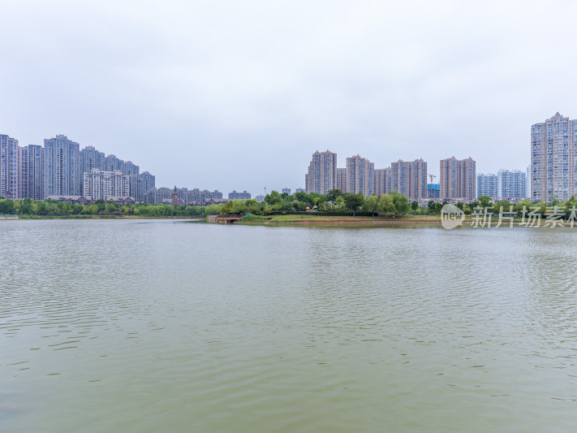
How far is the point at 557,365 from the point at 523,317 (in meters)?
4.08

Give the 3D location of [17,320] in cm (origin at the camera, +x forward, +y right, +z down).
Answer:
(1136, -811, 312)

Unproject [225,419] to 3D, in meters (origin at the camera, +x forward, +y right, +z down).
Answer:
(6.10, -1.03, 3.31)

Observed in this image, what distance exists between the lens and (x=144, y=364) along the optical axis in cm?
827

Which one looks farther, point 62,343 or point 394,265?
point 394,265

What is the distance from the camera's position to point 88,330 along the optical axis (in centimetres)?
1052

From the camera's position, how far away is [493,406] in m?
6.43

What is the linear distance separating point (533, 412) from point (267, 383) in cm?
470

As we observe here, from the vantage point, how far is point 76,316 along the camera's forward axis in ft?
38.7

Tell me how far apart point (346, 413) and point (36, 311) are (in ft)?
36.1

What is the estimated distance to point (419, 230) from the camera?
66442mm

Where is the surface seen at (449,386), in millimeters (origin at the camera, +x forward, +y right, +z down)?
(7159, 3133, 3289)

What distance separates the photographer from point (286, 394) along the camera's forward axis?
6.93 meters

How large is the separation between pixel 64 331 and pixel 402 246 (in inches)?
1210

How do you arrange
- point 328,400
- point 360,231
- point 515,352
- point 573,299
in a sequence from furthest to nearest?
point 360,231 → point 573,299 → point 515,352 → point 328,400

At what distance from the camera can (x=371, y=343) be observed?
31.3 feet

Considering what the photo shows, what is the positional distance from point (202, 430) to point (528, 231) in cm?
7434

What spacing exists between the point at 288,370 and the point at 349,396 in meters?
1.59

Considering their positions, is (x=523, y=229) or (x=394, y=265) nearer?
(x=394, y=265)

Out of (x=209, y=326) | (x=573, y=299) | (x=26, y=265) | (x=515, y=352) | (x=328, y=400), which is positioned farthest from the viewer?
(x=26, y=265)

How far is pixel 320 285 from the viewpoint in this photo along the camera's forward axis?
16971 mm

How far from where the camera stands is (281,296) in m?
14.6

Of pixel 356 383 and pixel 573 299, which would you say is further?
pixel 573 299
